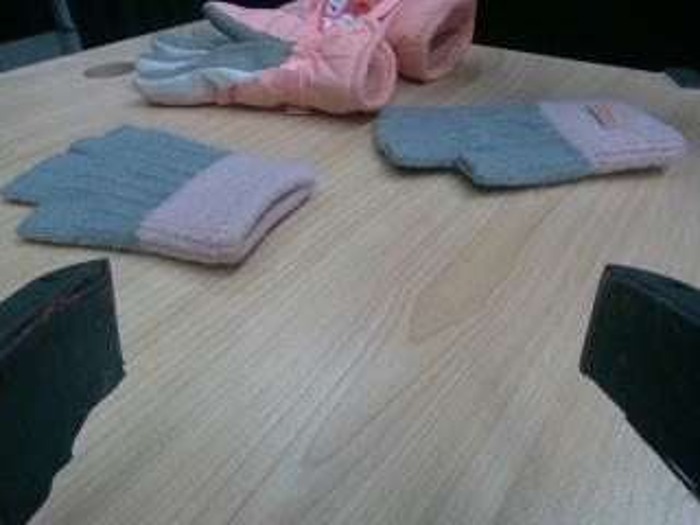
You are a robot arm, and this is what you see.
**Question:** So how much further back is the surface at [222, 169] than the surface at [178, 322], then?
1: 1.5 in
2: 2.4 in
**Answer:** 2

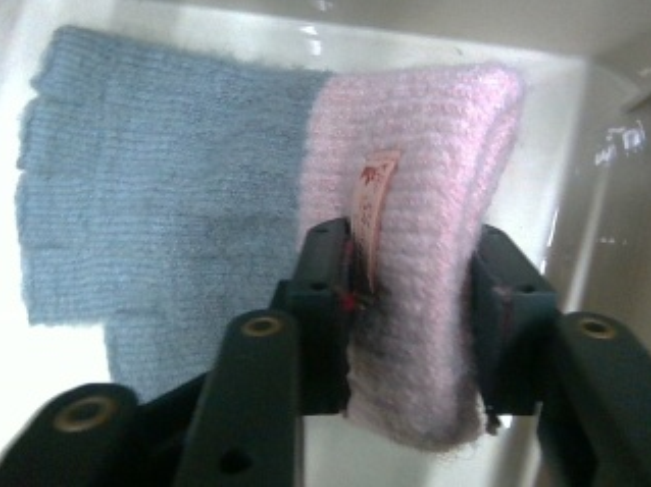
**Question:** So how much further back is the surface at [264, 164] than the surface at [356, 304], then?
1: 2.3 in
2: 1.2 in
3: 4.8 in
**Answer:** 2

